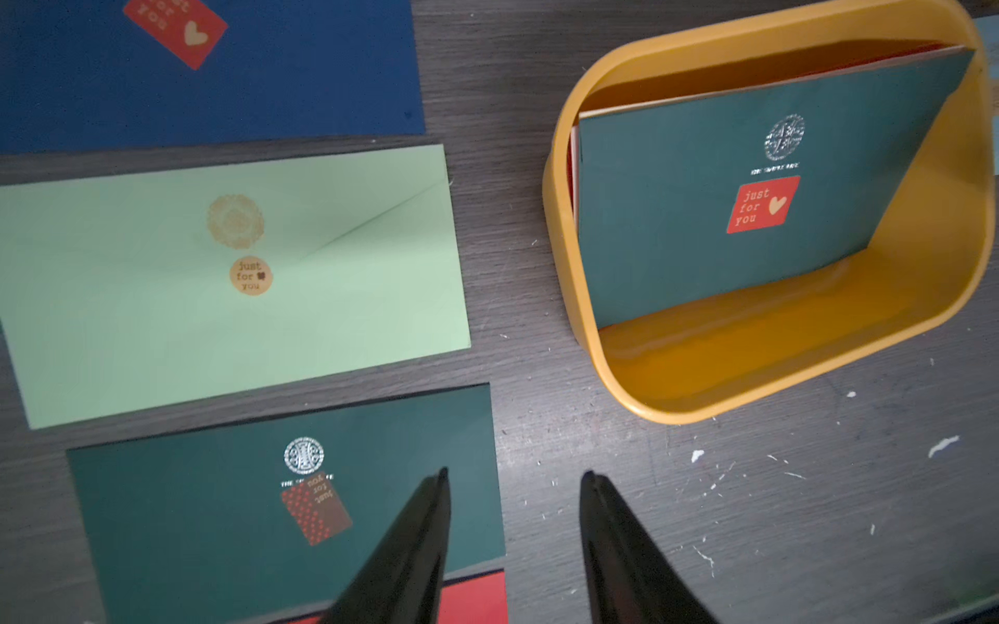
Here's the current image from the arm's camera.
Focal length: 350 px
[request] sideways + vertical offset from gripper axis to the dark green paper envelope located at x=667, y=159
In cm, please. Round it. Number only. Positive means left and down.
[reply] -7, -7
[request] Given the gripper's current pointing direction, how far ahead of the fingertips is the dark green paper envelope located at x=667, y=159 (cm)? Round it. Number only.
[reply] 11
